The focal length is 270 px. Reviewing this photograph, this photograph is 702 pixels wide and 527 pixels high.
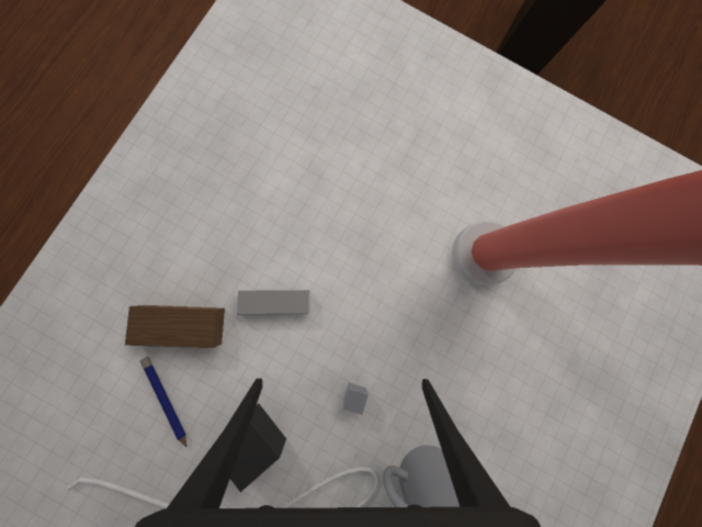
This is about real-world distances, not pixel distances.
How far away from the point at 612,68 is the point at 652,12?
1.119 feet

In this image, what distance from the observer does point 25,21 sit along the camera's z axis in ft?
3.418

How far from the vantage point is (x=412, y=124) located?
40.6 cm

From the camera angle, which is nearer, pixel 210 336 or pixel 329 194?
pixel 210 336

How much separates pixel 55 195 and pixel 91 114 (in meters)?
0.334

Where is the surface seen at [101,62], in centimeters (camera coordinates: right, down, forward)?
(-96.8, -78.1, 104.0)

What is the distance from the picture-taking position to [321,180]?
0.392m

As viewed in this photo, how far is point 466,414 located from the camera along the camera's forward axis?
0.369 meters

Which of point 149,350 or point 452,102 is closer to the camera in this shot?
point 149,350

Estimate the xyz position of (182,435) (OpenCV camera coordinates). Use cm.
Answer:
(-21.6, 22.0, 34.3)

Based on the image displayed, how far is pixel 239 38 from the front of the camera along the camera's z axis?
0.407 meters

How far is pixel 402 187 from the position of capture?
396 mm

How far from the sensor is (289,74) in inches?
15.95

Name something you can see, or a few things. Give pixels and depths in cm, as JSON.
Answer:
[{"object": "cube", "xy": [355, 399], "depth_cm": 34.1}, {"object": "mug", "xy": [421, 480], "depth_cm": 30.7}, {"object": "block", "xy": [272, 302], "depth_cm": 35.4}, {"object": "pen", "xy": [163, 400], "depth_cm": 34.5}]

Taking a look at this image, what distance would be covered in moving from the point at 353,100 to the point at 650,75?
1.570 metres

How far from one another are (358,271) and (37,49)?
5.291ft

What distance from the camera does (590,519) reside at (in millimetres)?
363
